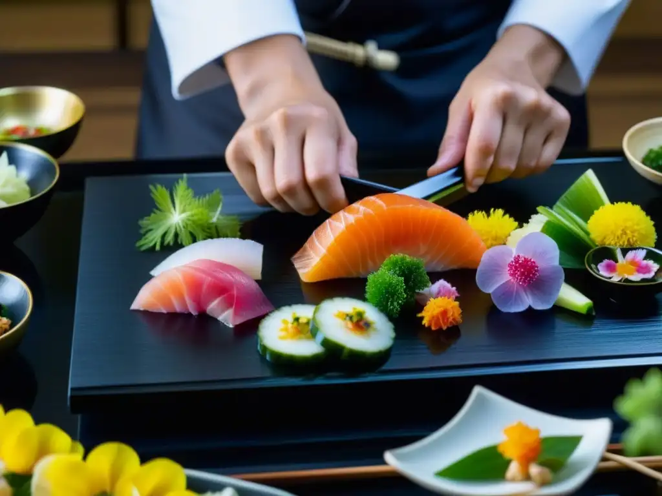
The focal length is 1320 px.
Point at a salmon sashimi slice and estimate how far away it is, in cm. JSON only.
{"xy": [387, 238], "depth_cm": 89.0}
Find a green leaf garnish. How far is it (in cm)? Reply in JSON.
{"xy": [498, 465], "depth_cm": 64.1}
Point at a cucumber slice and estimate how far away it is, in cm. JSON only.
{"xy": [351, 338], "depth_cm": 77.7}
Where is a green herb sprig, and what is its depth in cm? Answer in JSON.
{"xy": [185, 218], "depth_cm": 91.2}
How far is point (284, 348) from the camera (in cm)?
77.8
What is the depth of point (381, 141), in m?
1.10
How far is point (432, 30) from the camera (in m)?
1.06
